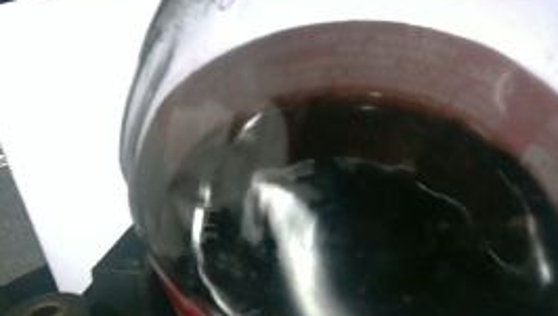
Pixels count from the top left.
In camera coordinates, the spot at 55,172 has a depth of 27.3 cm.
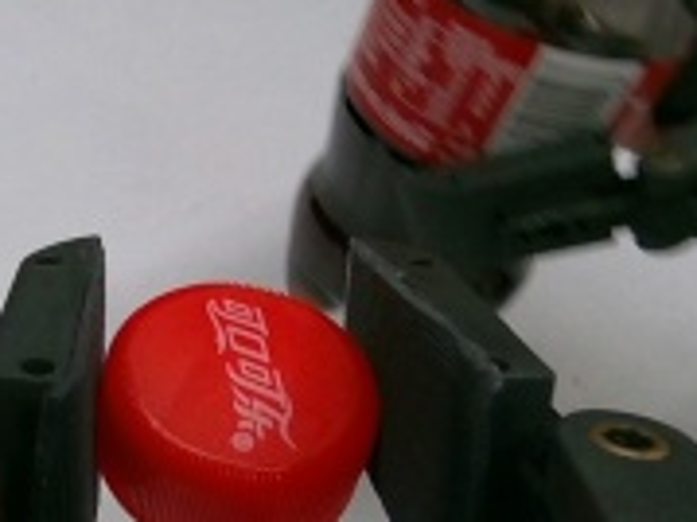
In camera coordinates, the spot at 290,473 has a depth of 8.7 cm.
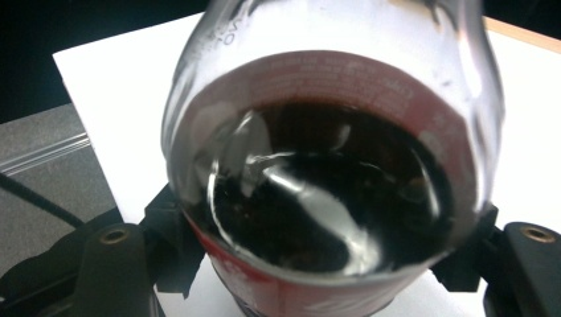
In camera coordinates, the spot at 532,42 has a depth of 37.9 cm.
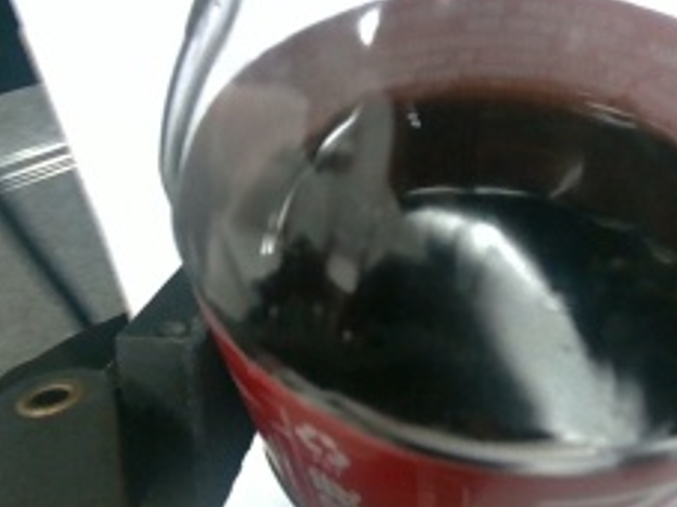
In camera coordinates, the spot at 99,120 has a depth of 32.3 cm.
